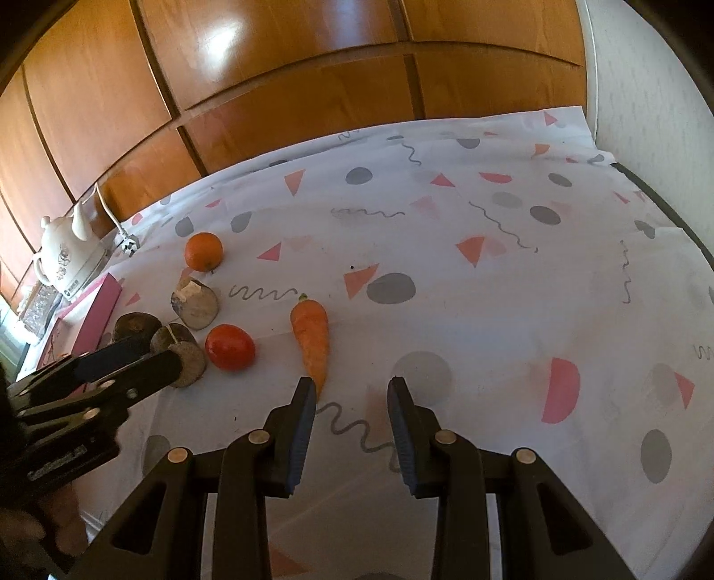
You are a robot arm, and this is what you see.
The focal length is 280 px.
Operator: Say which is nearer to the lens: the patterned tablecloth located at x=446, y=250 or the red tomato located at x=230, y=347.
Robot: The red tomato
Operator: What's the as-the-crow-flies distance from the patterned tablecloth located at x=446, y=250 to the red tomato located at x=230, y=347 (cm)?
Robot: 15.6 centimeters
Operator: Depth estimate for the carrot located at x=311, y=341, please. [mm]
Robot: 144 millimeters
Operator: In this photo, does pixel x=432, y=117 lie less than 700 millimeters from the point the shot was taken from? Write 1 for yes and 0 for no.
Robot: 1
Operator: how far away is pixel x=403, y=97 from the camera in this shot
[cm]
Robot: 33.2 centimeters
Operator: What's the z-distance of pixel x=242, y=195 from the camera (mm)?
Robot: 289 millimeters
